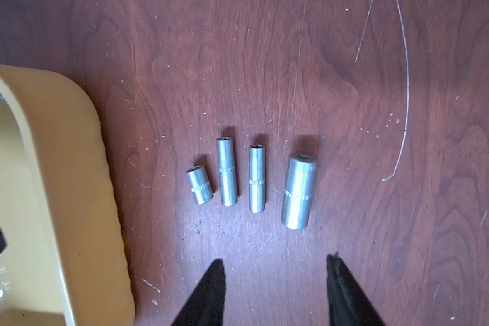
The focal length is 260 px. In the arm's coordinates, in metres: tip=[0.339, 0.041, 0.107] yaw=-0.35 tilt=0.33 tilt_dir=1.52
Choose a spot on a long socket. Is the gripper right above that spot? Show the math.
Long socket: pixel (228, 181)
Going straight down, the gripper lands at: (294, 191)
Gap right in the image ≈ -0.048 m
Gap up in the image ≈ 0.001 m
Image right, in the arm's axes = (cos(yaw), sin(yaw)) = (cos(-0.35), sin(-0.35)) = (0.939, -0.343)
Image up, in the arm's axes = (-sin(yaw), cos(yaw)) = (0.343, 0.939)
Move = gap right × image right + gap up × image up = -0.048 × (0.939, -0.343) + 0.001 × (0.343, 0.939) = (-0.045, 0.017) m
New position = tip + move = (0.339, 0.041) + (-0.045, 0.017) = (0.294, 0.058) m
Length of the move = √((-0.045)² + 0.017²) = 0.048 m
Lined up (within 0.02 m)? 0.048 ≥ 0.02, so no
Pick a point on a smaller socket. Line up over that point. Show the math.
Smaller socket: pixel (197, 173)
Going straight down, the gripper lands at: (294, 191)
Gap right in the image ≈ -0.070 m
Gap up in the image ≈ 0.006 m
Image right, in the arm's axes = (cos(yaw), sin(yaw)) = (cos(-0.35), sin(-0.35)) = (0.939, -0.343)
Image up, in the arm's axes = (-sin(yaw), cos(yaw)) = (0.343, 0.939)
Move = gap right × image right + gap up × image up = -0.070 × (0.939, -0.343) + 0.006 × (0.343, 0.939) = (-0.064, 0.030) m
New position = tip + move = (0.339, 0.041) + (-0.064, 0.030) = (0.275, 0.071) m
Length of the move = √((-0.064)² + 0.030²) = 0.071 m
Already lined up (within 0.02 m)? 0.071 ≥ 0.02, so no
